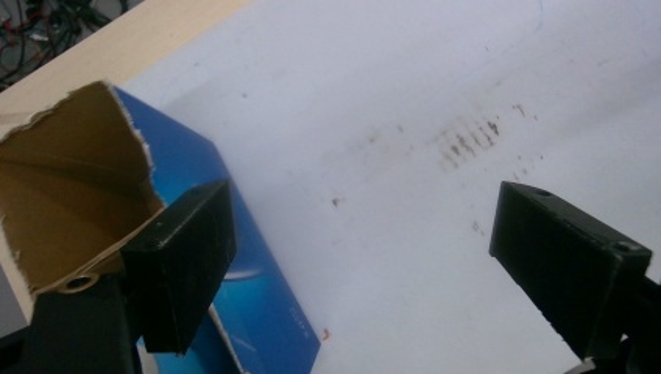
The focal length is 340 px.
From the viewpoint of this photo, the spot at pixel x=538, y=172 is 13.4 inches away.
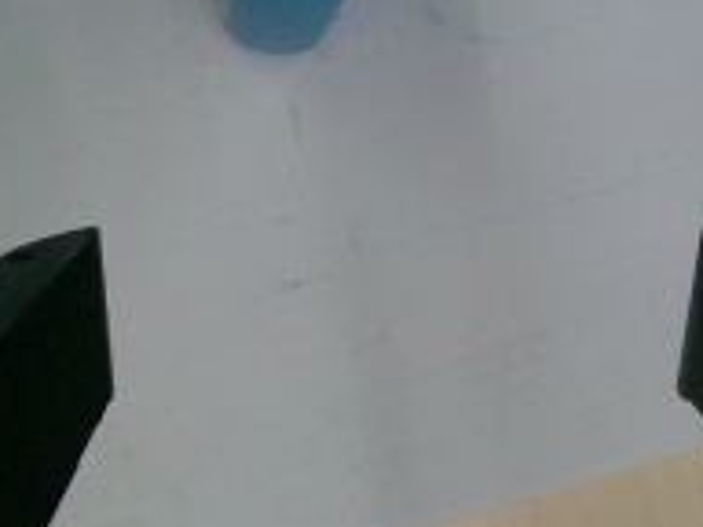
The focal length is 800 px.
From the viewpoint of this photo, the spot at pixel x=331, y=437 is 13.3 inches away.
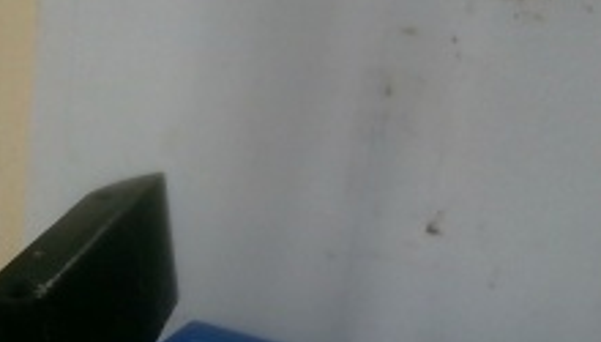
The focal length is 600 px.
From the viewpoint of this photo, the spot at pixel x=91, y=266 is 3.1 inches away.
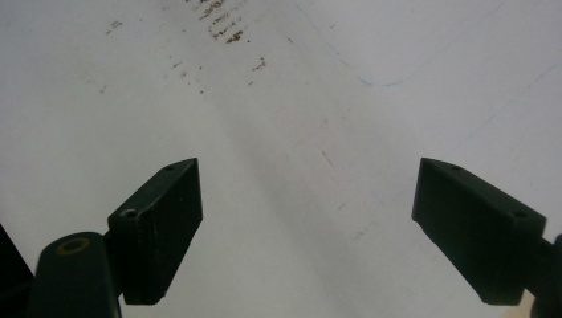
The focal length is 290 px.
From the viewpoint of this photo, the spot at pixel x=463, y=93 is 9.6 inches away.
